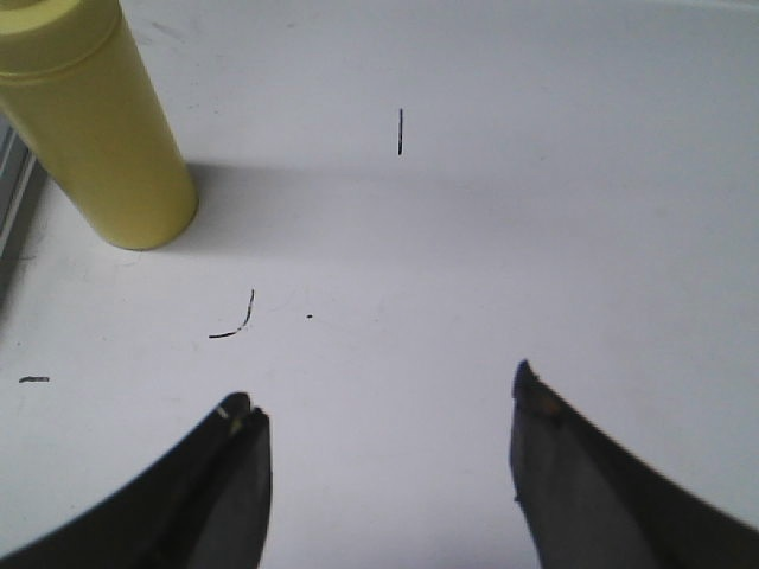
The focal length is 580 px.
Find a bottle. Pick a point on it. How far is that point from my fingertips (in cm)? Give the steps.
Where the fingertips would meet: at (390, 430), depth ≈ 11.7 cm
Bottle: at (100, 125), depth ≈ 25.1 cm
Ahead = object depth − fingertip depth = 25.1 − 11.7 = 13.4 cm
Right of the fingertips ≈ -12.1 cm
Down from the fingertips ≈ -9.4 cm
Straight-line distance = √(ahead² + right² + down²) = √(13.4² + (-12.1)² + (-9.4)²) = 20.4 cm
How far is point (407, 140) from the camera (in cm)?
39.8
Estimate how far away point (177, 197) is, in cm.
33.2
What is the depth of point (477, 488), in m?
0.303
